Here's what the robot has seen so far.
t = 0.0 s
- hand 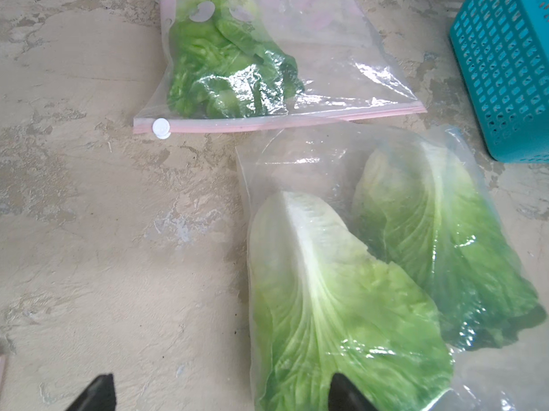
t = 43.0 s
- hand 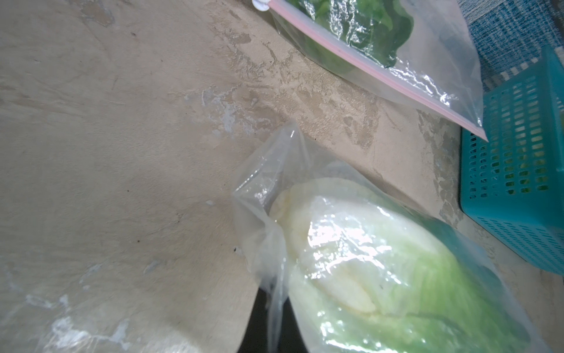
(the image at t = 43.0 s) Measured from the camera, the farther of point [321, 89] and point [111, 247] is point [321, 89].
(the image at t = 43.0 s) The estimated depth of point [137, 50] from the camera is 144 millimeters.
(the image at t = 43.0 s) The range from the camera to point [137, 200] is 131 millimeters.
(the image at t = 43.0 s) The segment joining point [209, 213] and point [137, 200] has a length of 47 millimeters.
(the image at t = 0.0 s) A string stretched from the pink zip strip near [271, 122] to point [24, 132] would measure 243 millimeters.
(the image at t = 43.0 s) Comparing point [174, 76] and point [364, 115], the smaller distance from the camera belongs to point [174, 76].
